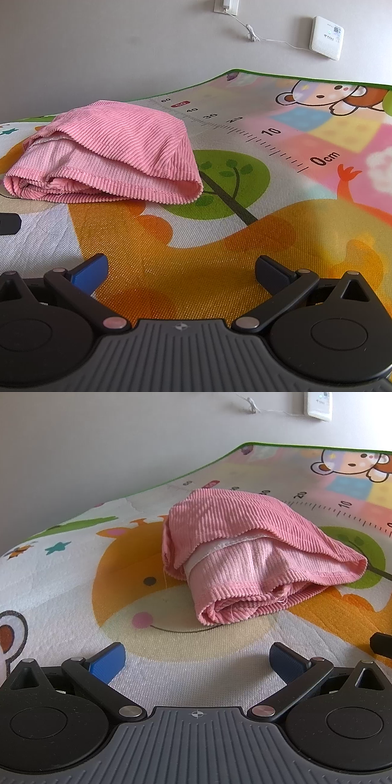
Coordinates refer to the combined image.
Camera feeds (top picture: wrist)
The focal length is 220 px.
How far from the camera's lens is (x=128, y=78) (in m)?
0.808

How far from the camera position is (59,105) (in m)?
0.870

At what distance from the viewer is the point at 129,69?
789 millimetres

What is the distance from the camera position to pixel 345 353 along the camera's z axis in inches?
1.55

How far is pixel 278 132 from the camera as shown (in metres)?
0.350

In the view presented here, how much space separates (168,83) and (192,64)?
0.122m

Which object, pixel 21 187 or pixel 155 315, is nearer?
pixel 155 315

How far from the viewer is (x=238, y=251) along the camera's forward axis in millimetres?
170

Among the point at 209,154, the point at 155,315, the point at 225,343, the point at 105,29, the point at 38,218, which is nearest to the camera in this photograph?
the point at 225,343

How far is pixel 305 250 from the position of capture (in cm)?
15.5

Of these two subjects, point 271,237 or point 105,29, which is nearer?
point 271,237

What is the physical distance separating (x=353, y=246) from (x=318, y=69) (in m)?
0.842

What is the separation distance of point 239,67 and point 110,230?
80.6cm

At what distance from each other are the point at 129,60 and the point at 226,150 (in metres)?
0.726

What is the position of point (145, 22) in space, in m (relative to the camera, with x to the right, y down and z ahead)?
(-0.183, -0.688, 0.674)

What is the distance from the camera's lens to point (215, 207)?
0.217 metres

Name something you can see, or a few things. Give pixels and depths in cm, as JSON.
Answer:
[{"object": "mat", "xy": [238, 241], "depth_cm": 17.8}]

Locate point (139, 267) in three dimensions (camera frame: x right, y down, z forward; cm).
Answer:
(-4.0, 5.1, 15.2)
